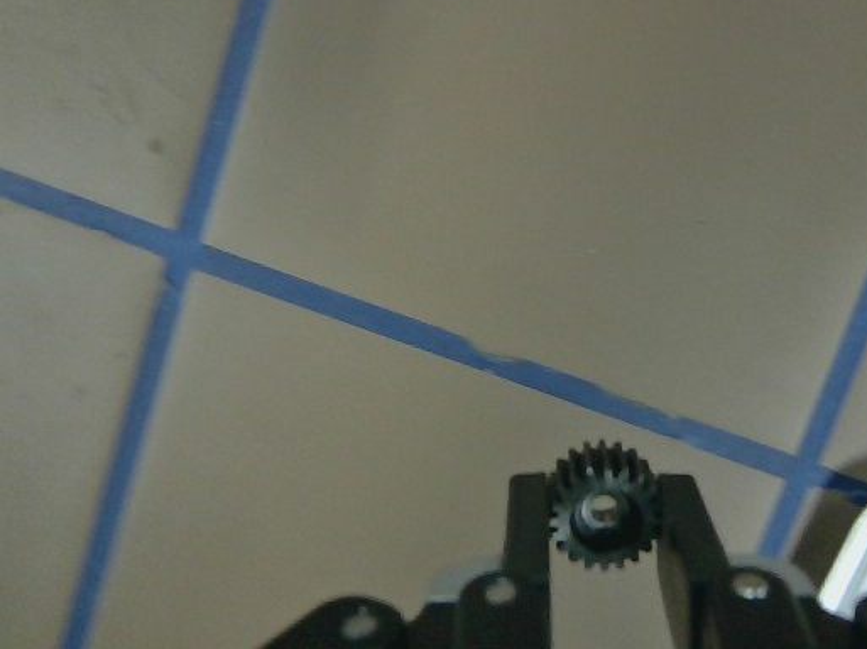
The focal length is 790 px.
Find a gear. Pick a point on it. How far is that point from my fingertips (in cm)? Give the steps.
Where the fingertips would meet: pixel (602, 526), depth ~ 16.0 cm
Gear: pixel (605, 506), depth ~ 14.8 cm
Ahead = object depth - fingertip depth = 14.8 - 16.0 = -1.2 cm
Right of the fingertips ~ 0.0 cm
Down from the fingertips ~ -0.8 cm
Total distance = sqrt(ahead**2 + right**2 + down**2) = sqrt((-1.2)**2 + 0.0**2 + (-0.8)**2) = 1.4 cm
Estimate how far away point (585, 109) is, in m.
0.27
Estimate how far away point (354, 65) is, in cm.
27.0
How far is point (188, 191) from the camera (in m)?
0.28
